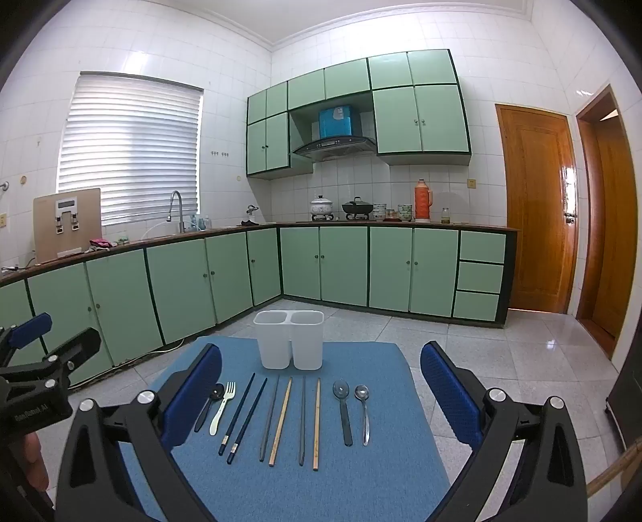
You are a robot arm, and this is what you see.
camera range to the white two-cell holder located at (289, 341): 0.5 m.
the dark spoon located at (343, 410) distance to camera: 0.4 m.
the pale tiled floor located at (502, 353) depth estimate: 1.3 m.
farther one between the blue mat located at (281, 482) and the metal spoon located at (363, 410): The metal spoon.
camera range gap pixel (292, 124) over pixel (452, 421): 2.2 m.
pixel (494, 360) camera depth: 1.2 m.
